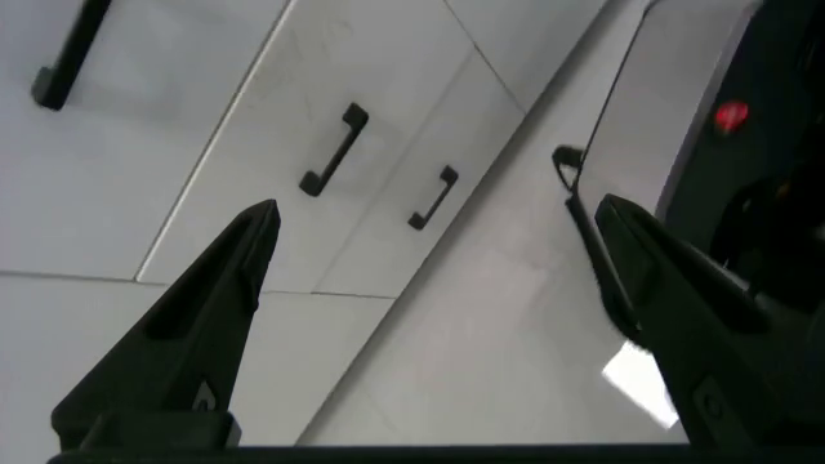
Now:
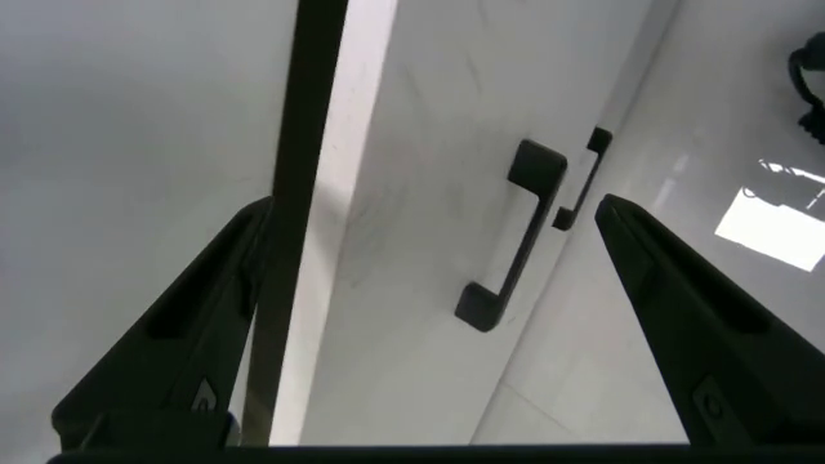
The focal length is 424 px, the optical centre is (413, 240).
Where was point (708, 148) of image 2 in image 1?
[532, 217]
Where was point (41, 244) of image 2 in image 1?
[162, 28]
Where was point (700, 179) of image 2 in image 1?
[523, 236]
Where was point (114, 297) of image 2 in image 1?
[170, 66]
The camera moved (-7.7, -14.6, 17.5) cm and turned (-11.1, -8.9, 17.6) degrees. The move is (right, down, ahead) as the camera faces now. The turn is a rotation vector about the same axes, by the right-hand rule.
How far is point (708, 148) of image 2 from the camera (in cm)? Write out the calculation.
In image 1: (532, 217)
Lens distortion: small
With the camera's turn undone = (532, 217) rotated by (11.1, 8.9, -17.6) degrees = (585, 80)
Disparity in x = 585 - 708 = -123 px
Pixels from centre = 585 - 413 = 172 px
Depth = (focal length * move right - pixels from centre * move ahead) / disparity = (424 * (-7.7) - 172 * 17.5) / (-123) = (-3264.8 - 3010) / (-123) = -6274.8 / (-123) = 51.0 cm
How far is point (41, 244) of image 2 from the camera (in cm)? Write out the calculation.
In image 1: (162, 28)
Lens distortion: small
With the camera's turn undone = (162, 28) rotated by (11.1, 8.9, -17.6) degrees = (160, 22)
Disparity in y = 22 - 244 = -222 px
Pixels from centre = 22 - 240 = -218 px
Depth = (focal length * move down - pixels from centre * move ahead) / disparity = (424 * (-14.6) - (-218) * 17.5) / (-222) = (-6190.4 - (-3815)) / (-222) = -2375.4 / (-222) = 10.7 cm
